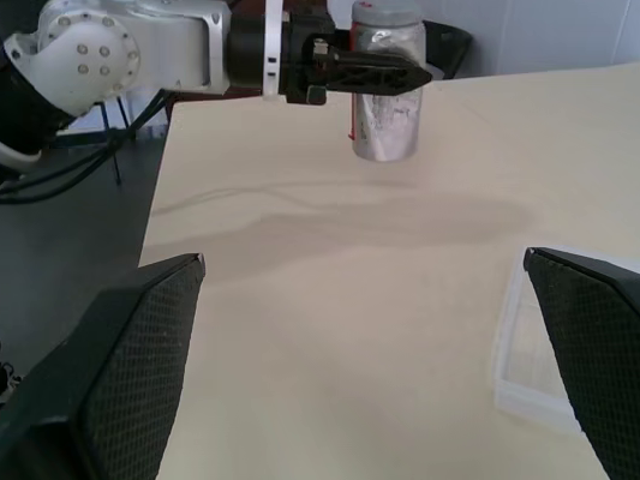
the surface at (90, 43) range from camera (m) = 0.27
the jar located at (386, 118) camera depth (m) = 0.35
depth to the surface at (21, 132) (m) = 0.30
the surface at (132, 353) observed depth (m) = 0.07
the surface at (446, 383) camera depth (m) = 0.26
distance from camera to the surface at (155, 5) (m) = 0.29
